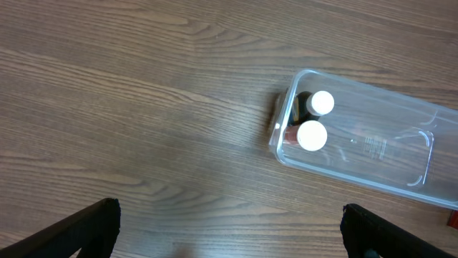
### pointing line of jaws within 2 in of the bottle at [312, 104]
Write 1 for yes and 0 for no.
0

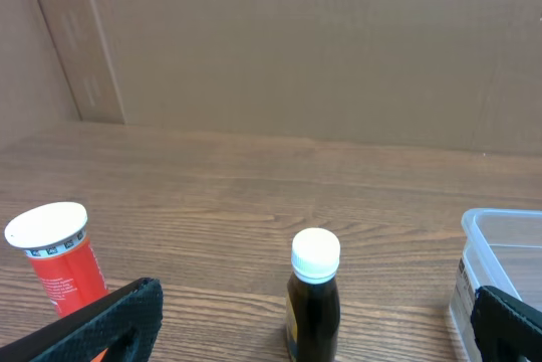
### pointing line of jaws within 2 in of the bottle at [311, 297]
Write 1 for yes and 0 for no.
0

